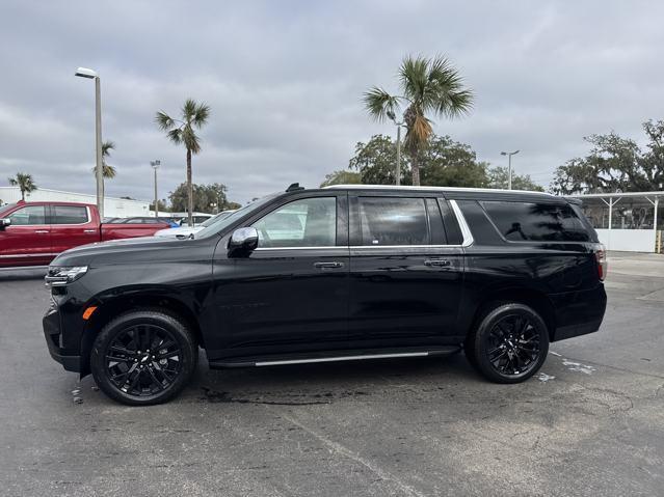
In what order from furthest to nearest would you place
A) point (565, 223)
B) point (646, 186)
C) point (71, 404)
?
point (646, 186) → point (565, 223) → point (71, 404)

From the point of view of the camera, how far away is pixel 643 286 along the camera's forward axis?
11.7m

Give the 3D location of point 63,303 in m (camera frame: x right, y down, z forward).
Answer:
(-2.04, 0.42, 3.80)

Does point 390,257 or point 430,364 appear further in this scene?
point 430,364

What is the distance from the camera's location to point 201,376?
4.74 metres

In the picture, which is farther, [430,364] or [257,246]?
[430,364]

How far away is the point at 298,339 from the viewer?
4.11 m

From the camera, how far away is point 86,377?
470 centimetres

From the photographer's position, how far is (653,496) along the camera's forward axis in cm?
275

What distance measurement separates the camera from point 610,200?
26.4 m

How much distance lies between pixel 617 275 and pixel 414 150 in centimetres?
680

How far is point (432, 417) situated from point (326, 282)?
133 centimetres

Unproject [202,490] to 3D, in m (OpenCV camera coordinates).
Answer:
(-0.73, 1.36, 2.80)

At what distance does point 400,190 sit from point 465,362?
208 centimetres

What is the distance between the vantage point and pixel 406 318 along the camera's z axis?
14.2 ft

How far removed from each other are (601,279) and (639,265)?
50.4 feet

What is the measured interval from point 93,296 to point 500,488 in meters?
3.08

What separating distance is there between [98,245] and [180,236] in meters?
0.67

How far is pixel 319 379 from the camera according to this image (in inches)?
184

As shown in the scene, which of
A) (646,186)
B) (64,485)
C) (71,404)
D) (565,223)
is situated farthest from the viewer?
(646,186)

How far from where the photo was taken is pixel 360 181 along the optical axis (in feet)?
146

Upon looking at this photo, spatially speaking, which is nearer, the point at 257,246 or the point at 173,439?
the point at 173,439

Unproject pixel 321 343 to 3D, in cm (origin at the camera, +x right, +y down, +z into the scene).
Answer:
(-9, 80, 419)
